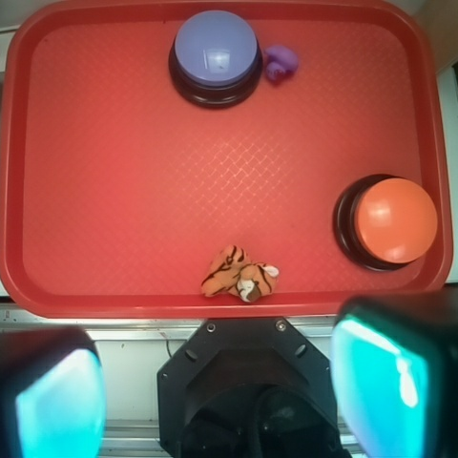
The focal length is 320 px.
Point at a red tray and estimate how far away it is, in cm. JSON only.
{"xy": [122, 191], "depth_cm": 28.7}
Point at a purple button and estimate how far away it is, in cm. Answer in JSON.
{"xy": [214, 53], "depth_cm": 26.6}
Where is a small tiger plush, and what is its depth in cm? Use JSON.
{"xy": [239, 275], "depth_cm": 26.5}
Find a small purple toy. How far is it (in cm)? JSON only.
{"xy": [281, 64], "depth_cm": 27.7}
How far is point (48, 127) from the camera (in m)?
0.288
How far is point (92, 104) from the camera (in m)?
0.291
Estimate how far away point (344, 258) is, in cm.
29.2
